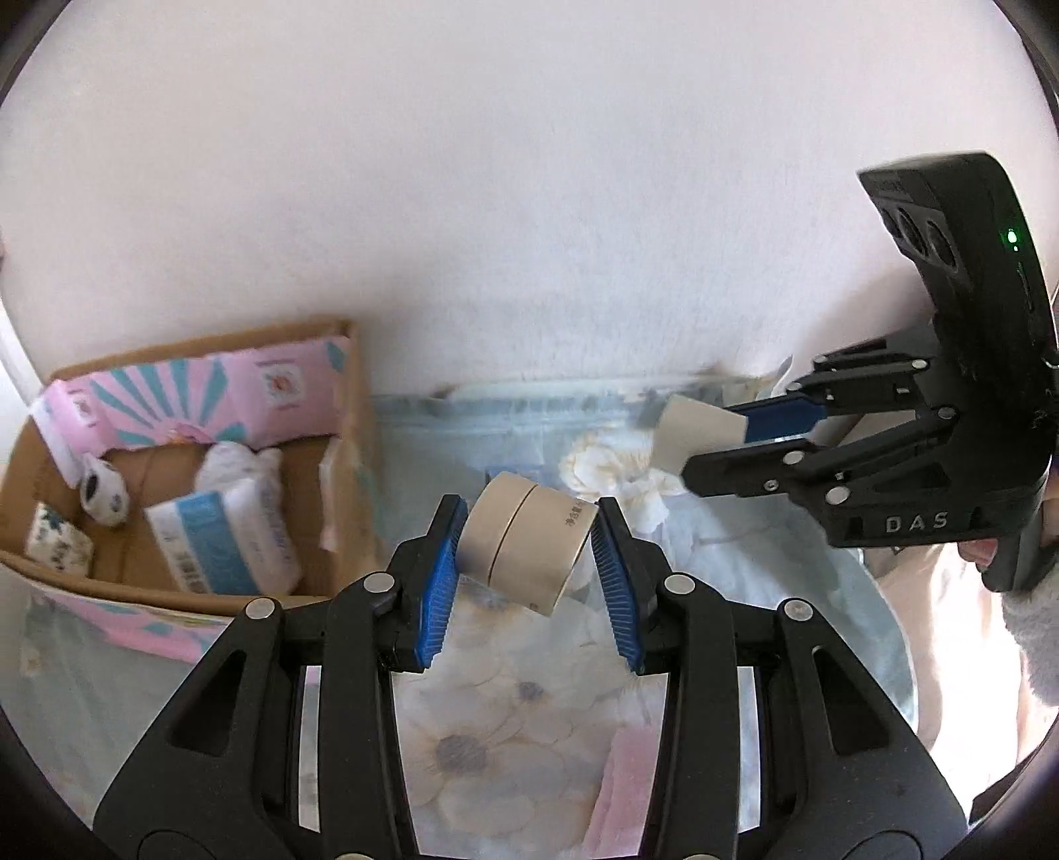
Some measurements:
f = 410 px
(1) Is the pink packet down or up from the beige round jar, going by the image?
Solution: up
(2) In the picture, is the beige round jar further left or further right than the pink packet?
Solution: right
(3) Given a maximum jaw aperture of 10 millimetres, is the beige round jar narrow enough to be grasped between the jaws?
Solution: no
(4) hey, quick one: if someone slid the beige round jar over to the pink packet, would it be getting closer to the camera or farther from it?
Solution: farther
